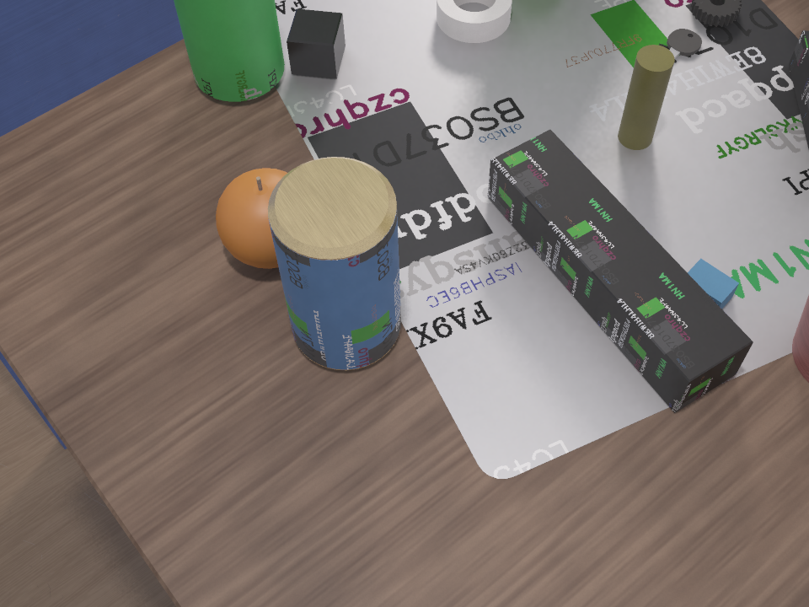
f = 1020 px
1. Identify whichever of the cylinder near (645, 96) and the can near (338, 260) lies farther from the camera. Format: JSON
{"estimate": "cylinder"}
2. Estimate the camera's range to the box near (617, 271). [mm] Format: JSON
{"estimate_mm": 590}
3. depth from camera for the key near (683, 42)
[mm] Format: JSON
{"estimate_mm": 740}
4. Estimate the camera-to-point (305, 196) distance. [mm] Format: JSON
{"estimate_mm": 518}
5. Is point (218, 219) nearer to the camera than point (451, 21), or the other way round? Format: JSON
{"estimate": "point (218, 219)"}
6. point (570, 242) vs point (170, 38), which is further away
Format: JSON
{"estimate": "point (170, 38)"}
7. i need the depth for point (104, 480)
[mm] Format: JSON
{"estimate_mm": 567}
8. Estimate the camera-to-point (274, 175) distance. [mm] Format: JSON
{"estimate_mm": 613}
